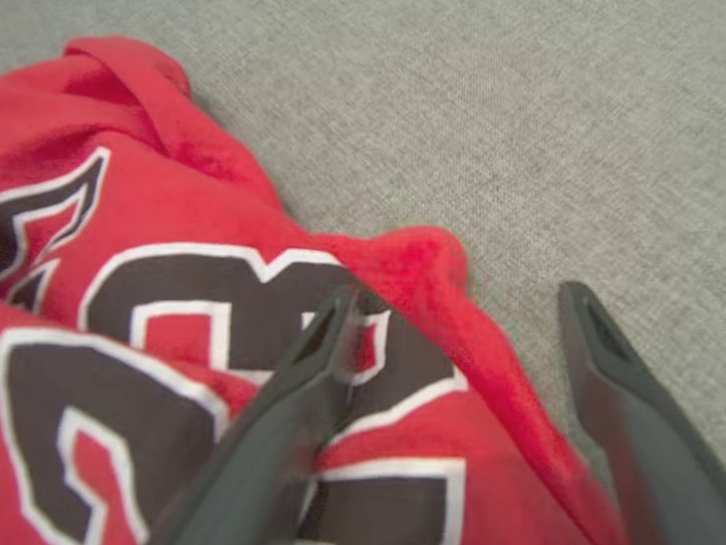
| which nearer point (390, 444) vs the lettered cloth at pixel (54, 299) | point (390, 444) |
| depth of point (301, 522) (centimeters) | 8.2 |
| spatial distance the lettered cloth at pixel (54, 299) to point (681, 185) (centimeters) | 14.8 |
